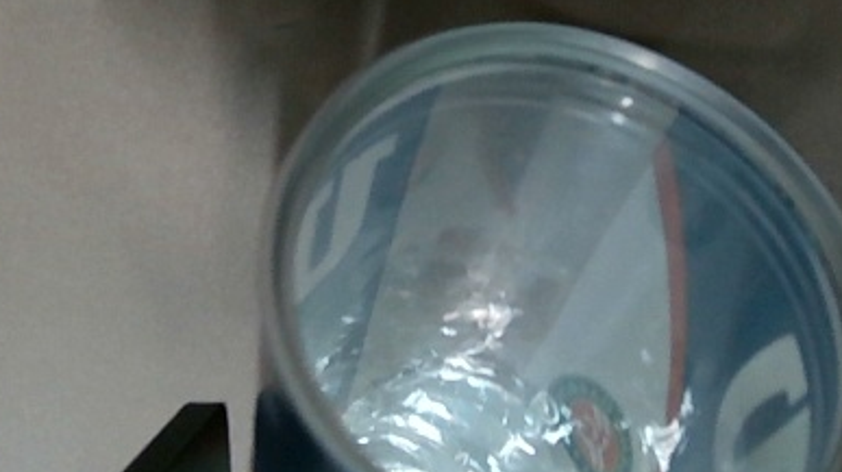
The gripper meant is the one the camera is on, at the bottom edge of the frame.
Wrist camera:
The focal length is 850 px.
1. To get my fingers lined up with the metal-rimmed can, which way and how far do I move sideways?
The lateral move that lines the hand up with the metal-rimmed can is 1.9 cm right.
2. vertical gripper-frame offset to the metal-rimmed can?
In tool coordinates, the vertical delta from the gripper's pointing axis to the metal-rimmed can is 1.4 cm up.
